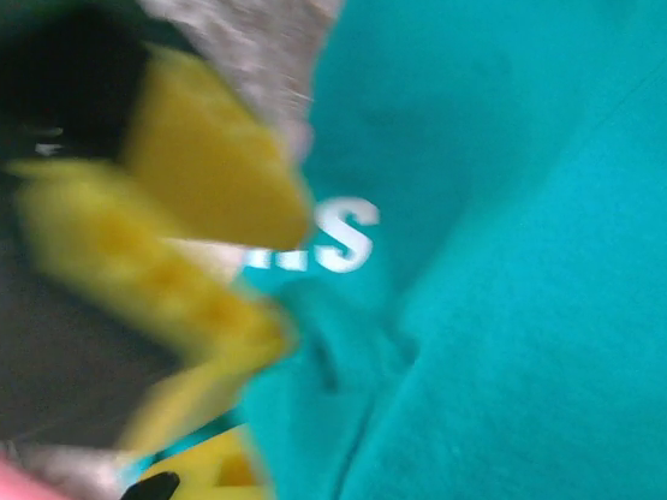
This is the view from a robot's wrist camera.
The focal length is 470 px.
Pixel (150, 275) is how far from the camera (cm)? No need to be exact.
8 centimetres

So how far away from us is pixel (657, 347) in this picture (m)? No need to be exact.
0.14 metres

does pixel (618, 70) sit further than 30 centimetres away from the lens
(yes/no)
No

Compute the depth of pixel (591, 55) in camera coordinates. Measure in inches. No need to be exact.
7 inches

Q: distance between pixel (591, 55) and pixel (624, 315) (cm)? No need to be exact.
10 centimetres

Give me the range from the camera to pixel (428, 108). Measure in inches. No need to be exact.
8 inches

